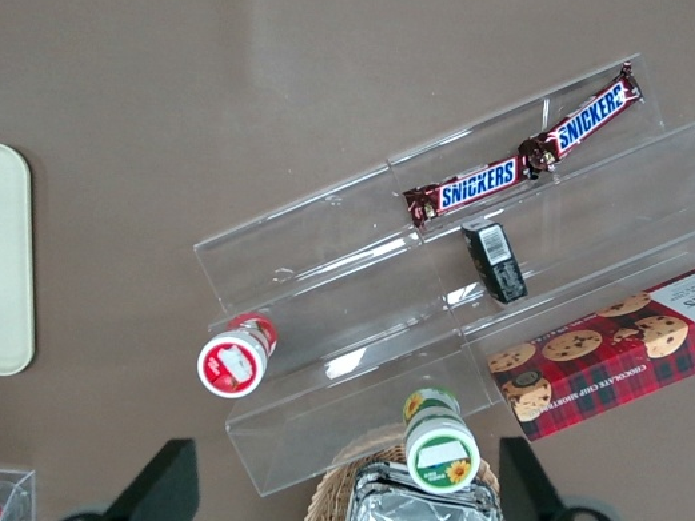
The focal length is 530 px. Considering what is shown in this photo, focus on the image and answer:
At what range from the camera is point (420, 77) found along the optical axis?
1.829ft

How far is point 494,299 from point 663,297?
0.520ft

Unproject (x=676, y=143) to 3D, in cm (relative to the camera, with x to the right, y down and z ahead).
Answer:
(35.2, -12.6, 54.4)

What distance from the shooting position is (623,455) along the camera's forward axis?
0.603 meters

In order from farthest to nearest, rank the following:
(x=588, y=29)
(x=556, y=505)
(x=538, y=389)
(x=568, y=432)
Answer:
1. (x=568, y=432)
2. (x=588, y=29)
3. (x=538, y=389)
4. (x=556, y=505)

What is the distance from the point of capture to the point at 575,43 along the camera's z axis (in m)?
0.546

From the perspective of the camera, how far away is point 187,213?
1.923 ft

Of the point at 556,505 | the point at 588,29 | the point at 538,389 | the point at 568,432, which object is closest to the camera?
the point at 556,505

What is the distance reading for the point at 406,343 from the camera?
54.8cm

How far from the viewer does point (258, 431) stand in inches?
19.35

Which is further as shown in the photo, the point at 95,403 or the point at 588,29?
the point at 95,403

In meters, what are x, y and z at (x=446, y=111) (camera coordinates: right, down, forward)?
(0.106, -0.160, 0.561)

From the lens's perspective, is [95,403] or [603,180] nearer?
[603,180]

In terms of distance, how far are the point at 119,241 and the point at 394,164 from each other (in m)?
0.308

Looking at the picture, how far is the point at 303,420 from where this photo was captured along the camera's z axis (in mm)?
502

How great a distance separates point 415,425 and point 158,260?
363 mm

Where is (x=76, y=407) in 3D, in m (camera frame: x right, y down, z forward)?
(-0.303, 0.165, 0.624)

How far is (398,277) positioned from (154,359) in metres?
0.287

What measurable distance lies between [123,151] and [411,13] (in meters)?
0.334

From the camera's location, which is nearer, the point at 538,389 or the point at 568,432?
the point at 538,389

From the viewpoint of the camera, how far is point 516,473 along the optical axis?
0.116 metres

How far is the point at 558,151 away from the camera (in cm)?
50.0

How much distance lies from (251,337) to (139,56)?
338 millimetres
